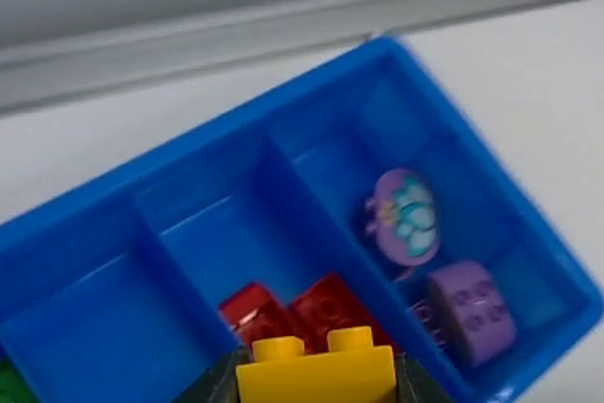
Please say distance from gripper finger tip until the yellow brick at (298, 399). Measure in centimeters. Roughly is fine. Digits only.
2

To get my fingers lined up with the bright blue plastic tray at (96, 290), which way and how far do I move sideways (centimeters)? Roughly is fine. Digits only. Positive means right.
-13

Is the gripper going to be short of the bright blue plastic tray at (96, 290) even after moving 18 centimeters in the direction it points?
No.

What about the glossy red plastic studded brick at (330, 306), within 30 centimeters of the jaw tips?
Yes.

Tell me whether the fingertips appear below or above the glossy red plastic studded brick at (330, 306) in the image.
Below.

